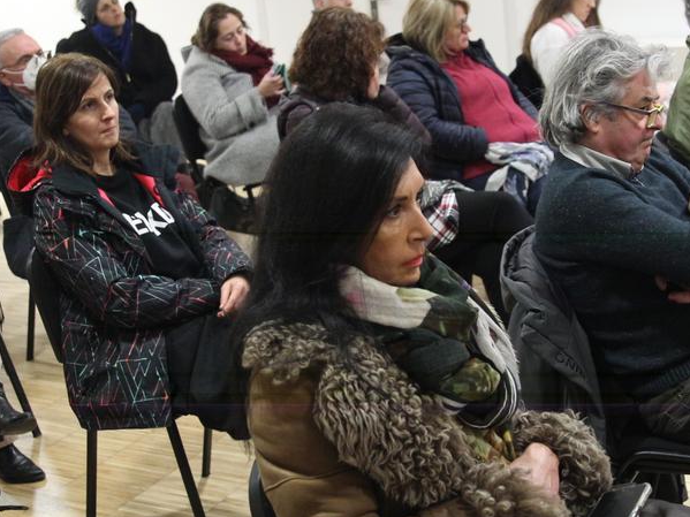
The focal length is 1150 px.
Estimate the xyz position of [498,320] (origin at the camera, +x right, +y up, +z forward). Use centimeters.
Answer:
(25, -10, 184)

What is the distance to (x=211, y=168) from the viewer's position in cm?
450

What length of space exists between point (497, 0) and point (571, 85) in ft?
17.1

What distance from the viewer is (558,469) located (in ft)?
5.50

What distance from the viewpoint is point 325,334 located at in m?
1.48

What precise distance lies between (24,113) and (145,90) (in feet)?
4.52

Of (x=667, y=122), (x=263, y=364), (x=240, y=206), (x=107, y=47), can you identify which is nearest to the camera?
(x=263, y=364)

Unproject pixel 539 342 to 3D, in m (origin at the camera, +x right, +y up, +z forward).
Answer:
(0.35, -0.15, 2.04)

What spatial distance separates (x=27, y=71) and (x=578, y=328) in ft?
9.16

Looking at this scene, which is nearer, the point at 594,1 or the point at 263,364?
the point at 263,364

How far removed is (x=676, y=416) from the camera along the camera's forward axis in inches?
82.5

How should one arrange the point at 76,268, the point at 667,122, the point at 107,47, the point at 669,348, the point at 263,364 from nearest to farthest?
the point at 263,364
the point at 669,348
the point at 76,268
the point at 667,122
the point at 107,47

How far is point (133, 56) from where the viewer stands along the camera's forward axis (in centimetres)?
560

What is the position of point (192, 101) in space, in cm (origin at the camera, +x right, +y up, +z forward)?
(-59, 61, 456)

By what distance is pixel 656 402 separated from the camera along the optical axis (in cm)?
212

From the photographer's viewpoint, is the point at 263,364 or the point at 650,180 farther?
the point at 650,180

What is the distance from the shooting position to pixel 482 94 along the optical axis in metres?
4.10

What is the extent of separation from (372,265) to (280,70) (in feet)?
10.3

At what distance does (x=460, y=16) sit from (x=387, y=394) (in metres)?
2.81

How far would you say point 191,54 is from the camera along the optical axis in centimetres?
471

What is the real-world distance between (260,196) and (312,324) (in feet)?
0.71

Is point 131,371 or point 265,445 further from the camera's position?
point 131,371

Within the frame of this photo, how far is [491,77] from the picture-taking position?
13.7 feet
